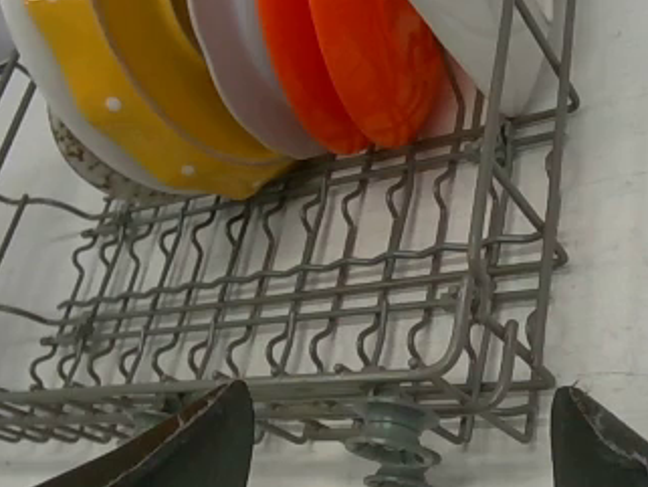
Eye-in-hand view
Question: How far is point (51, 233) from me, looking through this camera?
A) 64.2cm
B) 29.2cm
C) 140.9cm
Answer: A)

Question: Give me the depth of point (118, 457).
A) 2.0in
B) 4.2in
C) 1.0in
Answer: B)

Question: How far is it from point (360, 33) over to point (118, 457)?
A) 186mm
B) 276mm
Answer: B)

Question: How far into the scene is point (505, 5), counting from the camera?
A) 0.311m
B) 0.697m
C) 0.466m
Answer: A)

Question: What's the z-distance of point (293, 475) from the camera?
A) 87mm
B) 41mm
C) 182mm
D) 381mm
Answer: D)

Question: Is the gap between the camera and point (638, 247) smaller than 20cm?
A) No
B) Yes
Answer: A)

